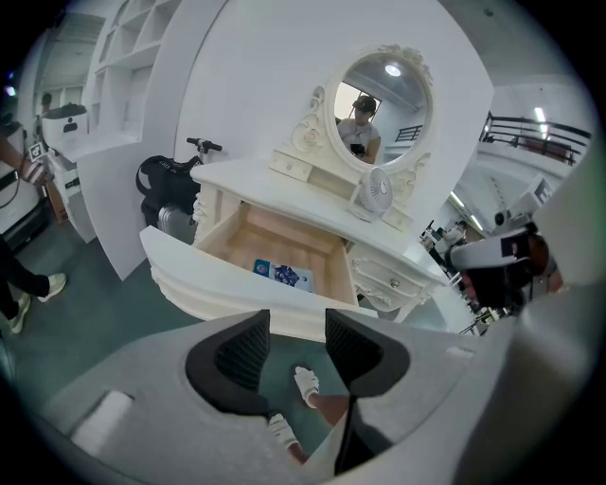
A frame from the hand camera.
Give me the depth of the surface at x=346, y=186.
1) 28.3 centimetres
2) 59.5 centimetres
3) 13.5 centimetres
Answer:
2
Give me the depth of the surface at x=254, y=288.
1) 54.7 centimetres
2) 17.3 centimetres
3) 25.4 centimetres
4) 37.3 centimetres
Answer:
2
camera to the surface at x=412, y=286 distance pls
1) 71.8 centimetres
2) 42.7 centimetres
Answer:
2
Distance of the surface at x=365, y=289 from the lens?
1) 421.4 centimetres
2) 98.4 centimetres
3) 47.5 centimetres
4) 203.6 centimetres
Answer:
3
